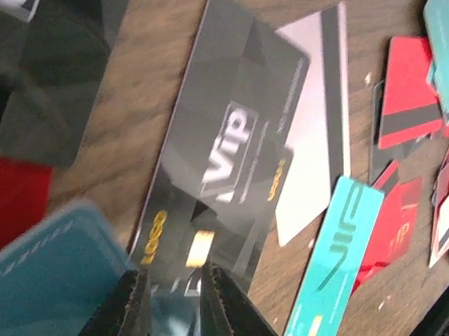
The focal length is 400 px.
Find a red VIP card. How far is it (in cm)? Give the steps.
Pixel: (411, 114)
Edge pixels: (410, 139), (416, 37)
Apparent size = √((416 - 410)² + (139 - 37)²) = 102 px
Real size ≈ 5.5 cm
Distance = focal length × real size / apparent size = 400 × 5.5 / 102 = 21.6 cm
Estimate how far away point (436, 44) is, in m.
0.210
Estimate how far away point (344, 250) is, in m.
0.198
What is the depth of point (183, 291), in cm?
12.9
